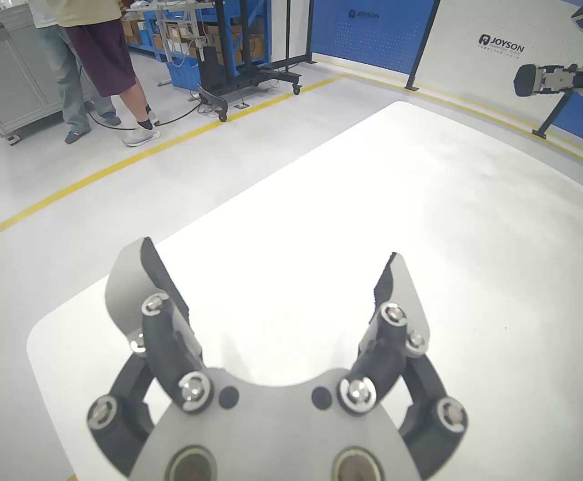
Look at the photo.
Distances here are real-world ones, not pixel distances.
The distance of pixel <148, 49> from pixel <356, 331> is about 5.08 meters.
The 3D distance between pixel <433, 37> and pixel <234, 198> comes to 3.17 meters.
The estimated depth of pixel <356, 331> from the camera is 0.25 meters.
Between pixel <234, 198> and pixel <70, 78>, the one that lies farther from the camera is pixel <70, 78>.
